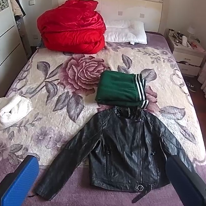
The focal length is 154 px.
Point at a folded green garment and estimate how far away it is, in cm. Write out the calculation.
Position in the image: (120, 89)
Edges: (97, 86), (145, 91)
Size in pixels = √((145 - 97)² + (91 - 86)²) = 48 px
Actual size ≈ 26.4 cm
Depth = focal length · actual size / size in pixels = 154 · 26.4 / 48 = 84.7 cm
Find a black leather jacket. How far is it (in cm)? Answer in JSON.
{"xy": [126, 150], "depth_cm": 64.8}
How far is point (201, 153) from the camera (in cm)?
62.8
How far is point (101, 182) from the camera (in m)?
0.56
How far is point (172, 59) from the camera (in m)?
1.17
